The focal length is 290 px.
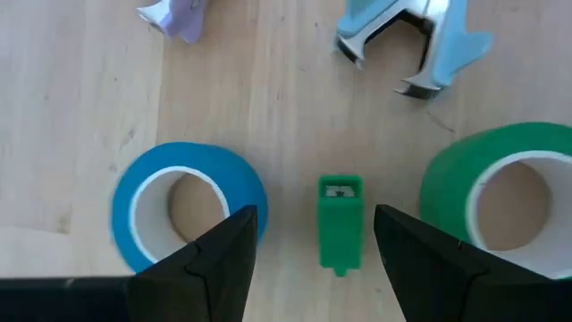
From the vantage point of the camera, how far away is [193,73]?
0.14 m

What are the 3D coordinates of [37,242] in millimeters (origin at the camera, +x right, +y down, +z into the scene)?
(-136, 43, 155)

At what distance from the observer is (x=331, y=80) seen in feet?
0.43

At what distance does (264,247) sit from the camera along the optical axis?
135 millimetres

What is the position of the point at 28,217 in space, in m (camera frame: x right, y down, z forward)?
(-0.142, 0.029, 0.156)

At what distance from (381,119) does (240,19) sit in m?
0.08

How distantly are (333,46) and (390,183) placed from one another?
6.6 centimetres

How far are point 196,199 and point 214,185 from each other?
3.3 cm

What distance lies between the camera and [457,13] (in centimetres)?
10.2

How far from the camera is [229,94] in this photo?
5.42 inches

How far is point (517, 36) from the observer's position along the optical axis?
0.385ft

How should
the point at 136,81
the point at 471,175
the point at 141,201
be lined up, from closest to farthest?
1. the point at 471,175
2. the point at 141,201
3. the point at 136,81

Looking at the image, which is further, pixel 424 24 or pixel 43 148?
pixel 43 148

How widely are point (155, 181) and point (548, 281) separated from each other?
0.12 meters

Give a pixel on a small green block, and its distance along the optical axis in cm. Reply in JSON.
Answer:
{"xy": [340, 222], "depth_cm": 10.5}

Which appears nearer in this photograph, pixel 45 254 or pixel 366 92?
pixel 366 92

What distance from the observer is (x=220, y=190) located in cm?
11.2

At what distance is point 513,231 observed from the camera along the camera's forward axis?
11.8 centimetres
